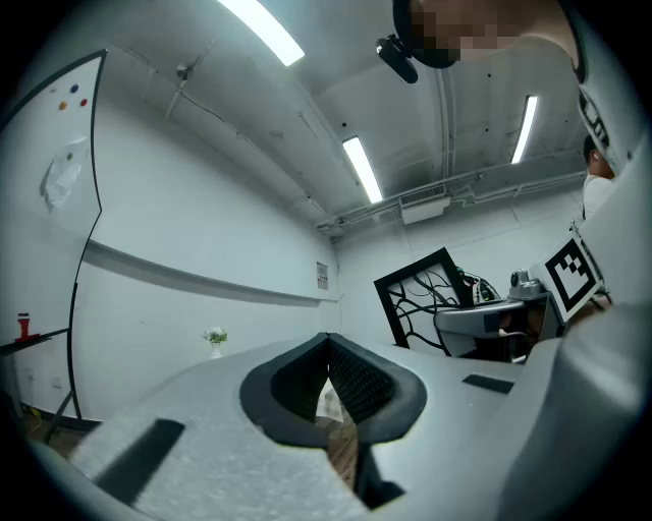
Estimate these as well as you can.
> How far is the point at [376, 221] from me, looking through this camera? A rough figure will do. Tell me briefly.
The camera is separated from the point at [376, 221] by 339 cm.
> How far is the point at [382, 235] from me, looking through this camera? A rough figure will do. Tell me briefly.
The camera is separated from the point at [382, 235] by 339 cm.
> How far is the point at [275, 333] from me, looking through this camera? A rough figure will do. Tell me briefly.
The camera is separated from the point at [275, 333] by 190 cm.
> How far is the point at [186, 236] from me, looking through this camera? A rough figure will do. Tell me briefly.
The camera is separated from the point at [186, 236] by 110 cm.
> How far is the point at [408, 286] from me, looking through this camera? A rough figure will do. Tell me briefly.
The camera is separated from the point at [408, 286] by 19 cm.
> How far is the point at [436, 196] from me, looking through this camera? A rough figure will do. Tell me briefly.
The camera is separated from the point at [436, 196] by 231 cm.
